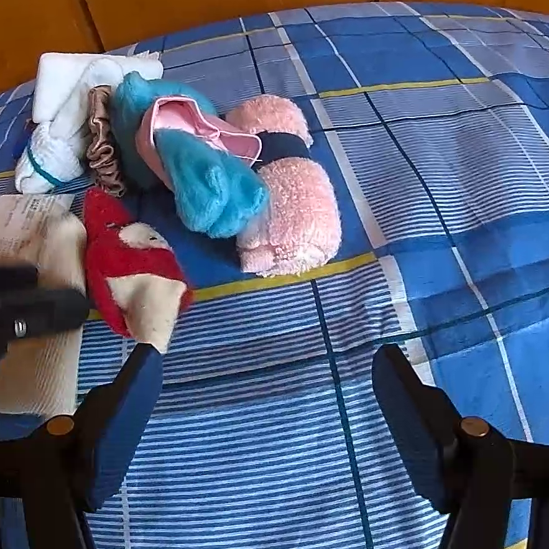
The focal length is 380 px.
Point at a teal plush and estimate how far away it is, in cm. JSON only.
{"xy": [217, 191], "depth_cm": 14.7}
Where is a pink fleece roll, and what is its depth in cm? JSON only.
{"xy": [296, 236], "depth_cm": 16.3}
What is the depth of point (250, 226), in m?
0.169
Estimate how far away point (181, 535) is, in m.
0.117
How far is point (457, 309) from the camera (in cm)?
16.1
